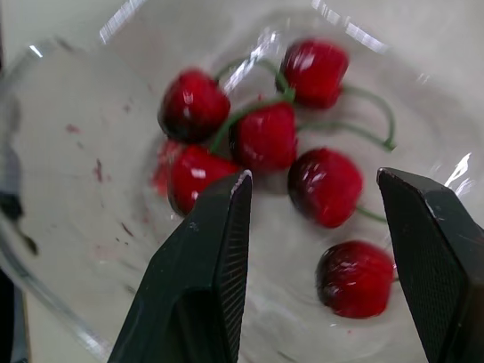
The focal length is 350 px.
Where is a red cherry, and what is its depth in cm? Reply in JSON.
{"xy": [354, 270], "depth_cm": 13.6}
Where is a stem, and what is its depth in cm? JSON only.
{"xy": [386, 144], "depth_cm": 15.1}
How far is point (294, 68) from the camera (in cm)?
14.0
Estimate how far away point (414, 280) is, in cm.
7.6
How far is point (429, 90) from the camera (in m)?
0.153
